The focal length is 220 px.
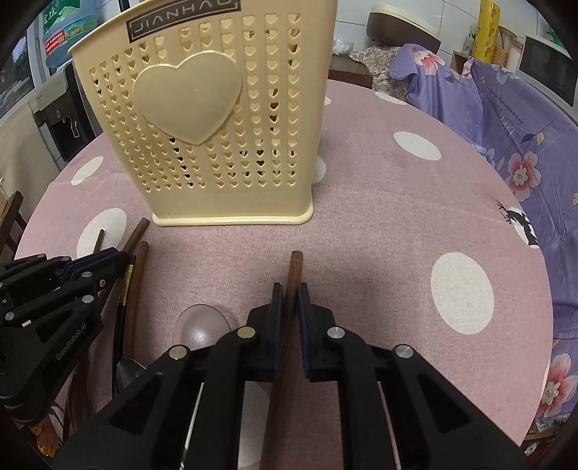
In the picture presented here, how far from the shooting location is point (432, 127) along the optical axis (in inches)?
11.50

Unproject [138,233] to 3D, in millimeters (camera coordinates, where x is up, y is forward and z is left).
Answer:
(0, 154, 126)

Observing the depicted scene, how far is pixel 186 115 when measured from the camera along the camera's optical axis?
9.0 centimetres

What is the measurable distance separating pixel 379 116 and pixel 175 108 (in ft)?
1.014

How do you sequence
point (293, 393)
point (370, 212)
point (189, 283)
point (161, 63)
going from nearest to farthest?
1. point (161, 63)
2. point (293, 393)
3. point (189, 283)
4. point (370, 212)

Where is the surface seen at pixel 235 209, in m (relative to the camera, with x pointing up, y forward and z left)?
(0.017, 0.153, 0.038)

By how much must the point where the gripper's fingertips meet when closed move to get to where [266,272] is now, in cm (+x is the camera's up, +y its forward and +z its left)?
(1.1, 1.1, 1.6)

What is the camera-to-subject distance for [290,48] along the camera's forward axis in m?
0.068

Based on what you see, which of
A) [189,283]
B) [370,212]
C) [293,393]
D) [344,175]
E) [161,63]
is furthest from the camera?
[344,175]

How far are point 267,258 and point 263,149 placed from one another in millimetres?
71

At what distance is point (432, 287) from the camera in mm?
131

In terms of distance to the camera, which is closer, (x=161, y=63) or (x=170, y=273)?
(x=161, y=63)

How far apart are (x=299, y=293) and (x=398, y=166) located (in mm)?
183

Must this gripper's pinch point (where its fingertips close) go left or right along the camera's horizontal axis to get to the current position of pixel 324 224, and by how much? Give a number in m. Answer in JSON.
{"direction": "right", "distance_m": 0.025}

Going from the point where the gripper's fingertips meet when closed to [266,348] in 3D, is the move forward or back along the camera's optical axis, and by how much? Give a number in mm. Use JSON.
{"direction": "back", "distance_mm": 55}

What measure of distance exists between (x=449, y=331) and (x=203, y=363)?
0.485 ft

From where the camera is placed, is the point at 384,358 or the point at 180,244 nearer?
the point at 384,358

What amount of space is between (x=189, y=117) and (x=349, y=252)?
0.129m

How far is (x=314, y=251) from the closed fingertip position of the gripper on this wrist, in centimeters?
3.6

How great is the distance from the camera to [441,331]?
4.38 inches

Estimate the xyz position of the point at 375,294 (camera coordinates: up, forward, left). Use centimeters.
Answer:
(-3.9, 13.1, -5.5)

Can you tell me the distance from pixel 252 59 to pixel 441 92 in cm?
66.0

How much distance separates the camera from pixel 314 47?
0.067m

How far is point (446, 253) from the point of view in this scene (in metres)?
0.147

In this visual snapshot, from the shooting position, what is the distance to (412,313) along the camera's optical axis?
0.397 feet

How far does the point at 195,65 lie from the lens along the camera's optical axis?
7.0cm

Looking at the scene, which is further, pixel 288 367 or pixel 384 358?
pixel 288 367
